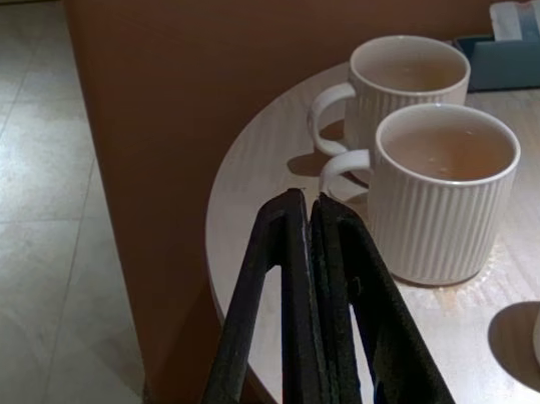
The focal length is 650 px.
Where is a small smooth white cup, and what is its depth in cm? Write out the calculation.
Location: (402, 53)
Endpoints: (307, 122), (460, 51)
Size in the image = sqrt((460 - 307)**2 + (122 - 51)**2) = 169 px
Actual size ~ 13.9 cm
Distance = focal length * actual size / size in the image = 650 * 13.9 / 169 = 53.5 cm
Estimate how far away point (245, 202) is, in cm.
54.4
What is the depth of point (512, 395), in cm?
39.5
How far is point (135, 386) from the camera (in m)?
1.30
